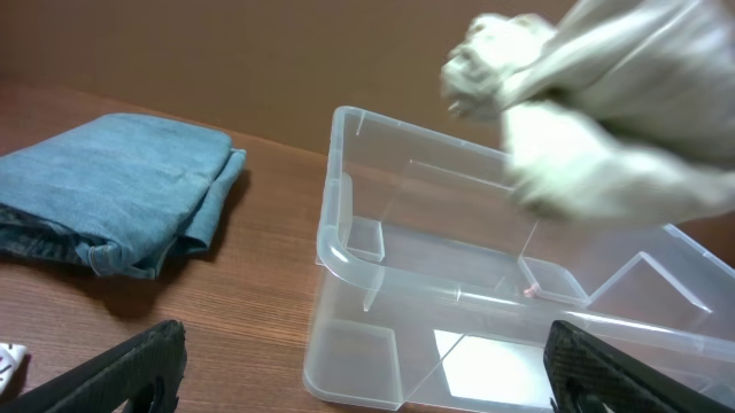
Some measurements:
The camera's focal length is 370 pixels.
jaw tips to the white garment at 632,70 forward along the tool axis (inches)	4.3
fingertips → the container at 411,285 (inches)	3.8
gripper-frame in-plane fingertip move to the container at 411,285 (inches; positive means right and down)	(0.9, 1.8)
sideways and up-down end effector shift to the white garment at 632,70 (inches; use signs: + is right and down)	(4.8, -2.1)
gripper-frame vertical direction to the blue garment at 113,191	down
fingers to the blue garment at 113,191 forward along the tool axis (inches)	8.2
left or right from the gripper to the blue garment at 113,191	left
